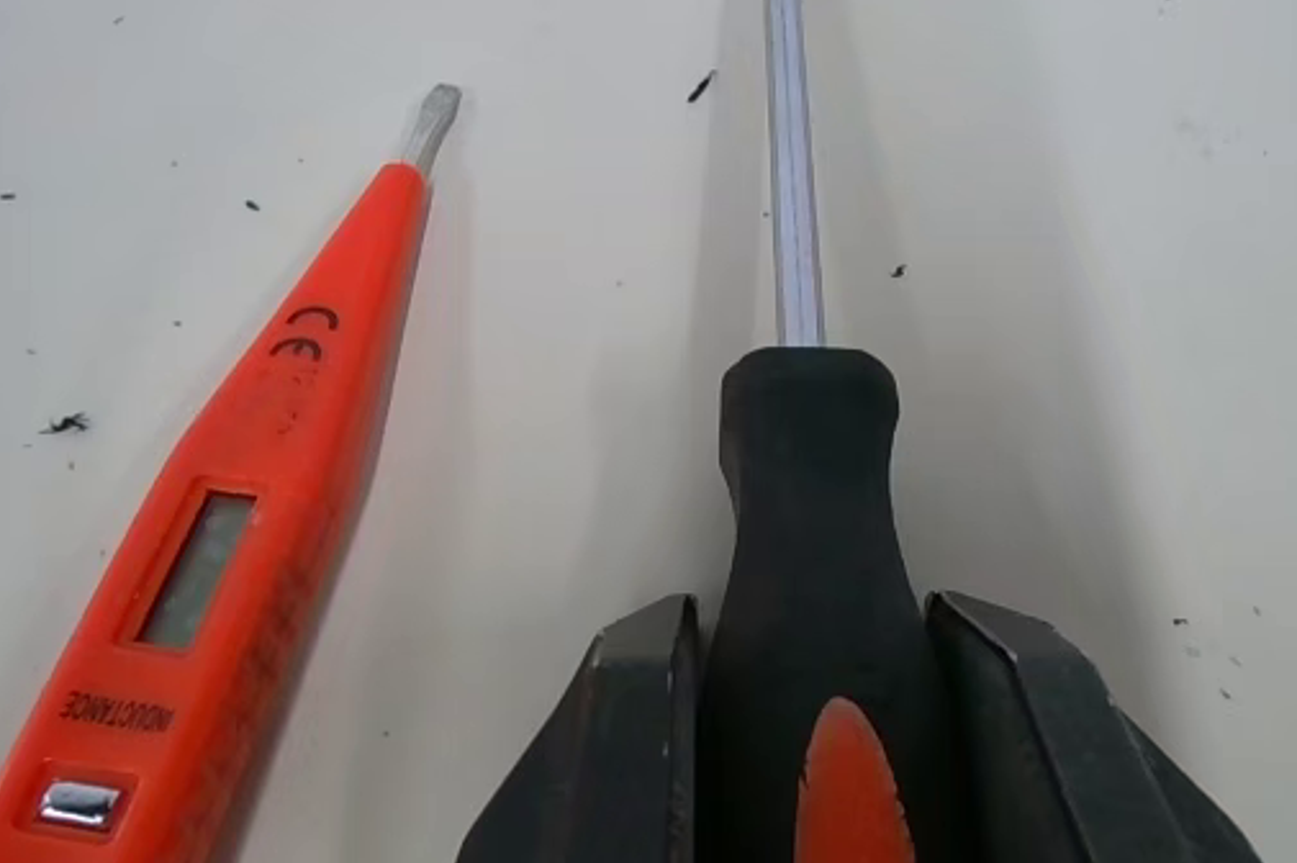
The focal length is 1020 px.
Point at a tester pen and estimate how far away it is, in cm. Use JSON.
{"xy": [152, 630], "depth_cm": 8.9}
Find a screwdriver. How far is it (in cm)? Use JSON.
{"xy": [797, 214], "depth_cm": 12.1}
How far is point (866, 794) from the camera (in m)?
0.075
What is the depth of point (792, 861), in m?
0.073
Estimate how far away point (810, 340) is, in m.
0.112
